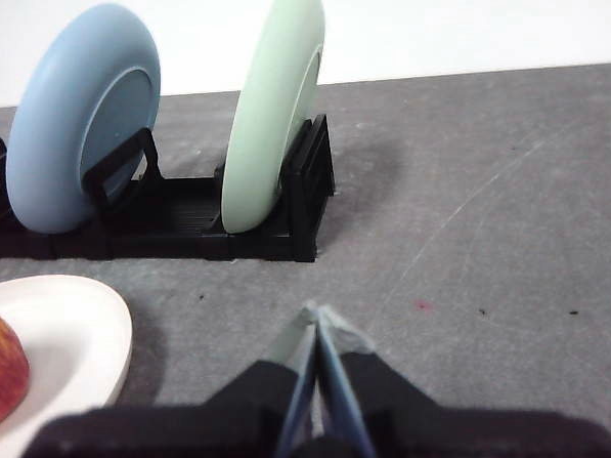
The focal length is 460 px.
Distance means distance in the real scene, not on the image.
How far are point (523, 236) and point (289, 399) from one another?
31.9 cm

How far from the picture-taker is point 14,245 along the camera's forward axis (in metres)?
0.421

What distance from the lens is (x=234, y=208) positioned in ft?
1.036

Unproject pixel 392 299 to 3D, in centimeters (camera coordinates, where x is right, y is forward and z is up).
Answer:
(5.9, 31.3, -4.8)

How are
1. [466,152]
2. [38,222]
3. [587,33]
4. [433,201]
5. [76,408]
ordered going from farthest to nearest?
[587,33] > [466,152] > [433,201] > [38,222] > [76,408]

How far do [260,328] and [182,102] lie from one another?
1.862 ft

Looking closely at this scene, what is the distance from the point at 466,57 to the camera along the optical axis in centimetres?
70.7

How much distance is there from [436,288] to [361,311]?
2.18 inches

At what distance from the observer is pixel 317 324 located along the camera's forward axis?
4.54 inches

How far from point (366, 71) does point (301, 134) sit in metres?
0.432

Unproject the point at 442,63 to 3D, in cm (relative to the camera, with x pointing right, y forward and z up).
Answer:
(21.4, 71.7, 25.9)

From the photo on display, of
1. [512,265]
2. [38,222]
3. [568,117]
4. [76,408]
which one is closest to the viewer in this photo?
[76,408]

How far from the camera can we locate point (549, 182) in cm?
40.9

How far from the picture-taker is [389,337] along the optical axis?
286mm

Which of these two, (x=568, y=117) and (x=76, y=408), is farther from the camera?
(x=568, y=117)

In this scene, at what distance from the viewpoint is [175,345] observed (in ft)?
1.013

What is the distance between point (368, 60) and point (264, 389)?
2.381ft

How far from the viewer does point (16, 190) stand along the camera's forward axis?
1.073 ft

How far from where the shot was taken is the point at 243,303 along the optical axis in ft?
1.092

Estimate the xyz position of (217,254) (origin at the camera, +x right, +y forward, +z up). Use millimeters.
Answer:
(-72, 380, -21)

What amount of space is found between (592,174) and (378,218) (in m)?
0.199

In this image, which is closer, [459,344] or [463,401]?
[463,401]

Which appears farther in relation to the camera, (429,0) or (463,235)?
(429,0)
